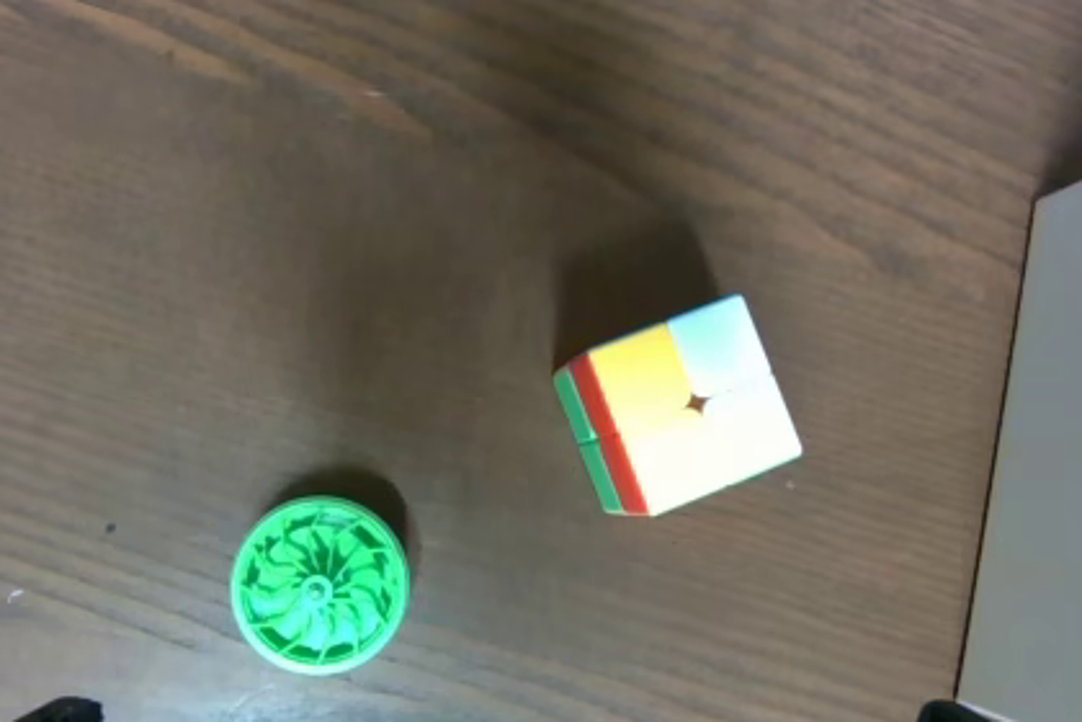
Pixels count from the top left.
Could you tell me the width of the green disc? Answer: ~0.051 meters.
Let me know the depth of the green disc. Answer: ~0.241 meters.
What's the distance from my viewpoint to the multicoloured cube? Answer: ~0.232 meters.
